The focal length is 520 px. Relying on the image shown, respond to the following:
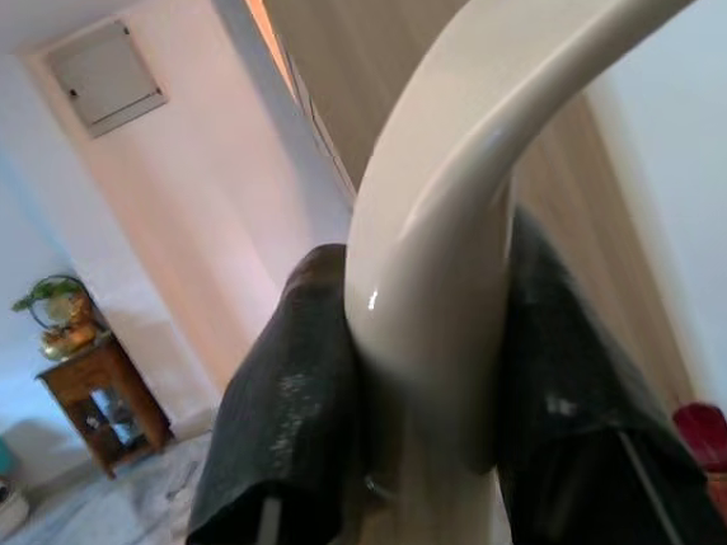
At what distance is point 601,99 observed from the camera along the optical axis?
79.2 centimetres

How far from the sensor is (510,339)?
0.06 metres

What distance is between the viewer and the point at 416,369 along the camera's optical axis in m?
0.06

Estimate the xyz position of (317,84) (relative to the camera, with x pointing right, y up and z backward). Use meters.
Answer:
(-0.073, 0.301, -0.821)

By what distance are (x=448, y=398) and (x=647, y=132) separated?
80.3cm

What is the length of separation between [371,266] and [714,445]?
96.7 centimetres

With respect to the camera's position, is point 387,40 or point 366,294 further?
point 387,40

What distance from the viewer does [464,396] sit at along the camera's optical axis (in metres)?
0.06

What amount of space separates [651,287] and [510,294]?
96.8 centimetres

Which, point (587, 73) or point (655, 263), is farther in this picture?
point (655, 263)

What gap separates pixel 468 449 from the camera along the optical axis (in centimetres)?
6.9

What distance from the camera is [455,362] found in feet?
0.20

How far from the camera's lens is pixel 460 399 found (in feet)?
0.21

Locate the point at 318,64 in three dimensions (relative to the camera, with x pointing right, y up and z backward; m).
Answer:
(-0.071, 0.331, -0.814)

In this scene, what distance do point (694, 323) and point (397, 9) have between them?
69.4 centimetres

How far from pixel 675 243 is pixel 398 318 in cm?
86.5

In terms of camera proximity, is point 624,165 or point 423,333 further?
point 624,165

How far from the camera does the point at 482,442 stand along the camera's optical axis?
2.71 inches

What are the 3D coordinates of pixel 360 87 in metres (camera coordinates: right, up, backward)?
(-0.004, 0.296, -0.818)

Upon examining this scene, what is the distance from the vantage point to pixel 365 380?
65mm
